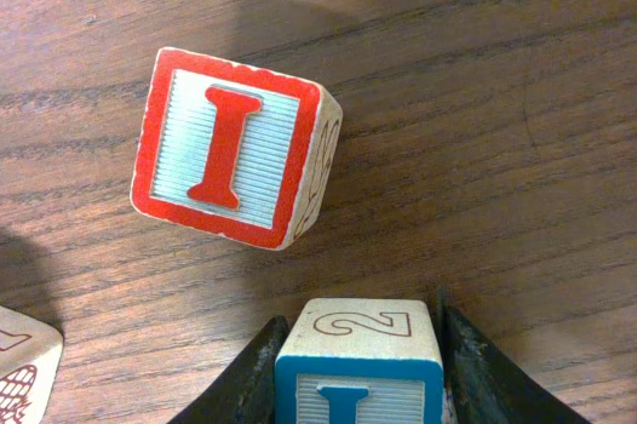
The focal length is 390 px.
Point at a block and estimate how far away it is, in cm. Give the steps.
Pixel: (241, 129)
Endpoints: (213, 233), (254, 68)
Size in pixels = √((254 − 213)² + (233 − 68)²) = 170 px
Real size ≈ 2.9 cm
Depth = focal length × real size / size in pixels = 390 × 2.9 / 170 = 6.7 cm
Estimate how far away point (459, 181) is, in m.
0.094
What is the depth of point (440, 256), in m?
0.096
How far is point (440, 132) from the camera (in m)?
0.093
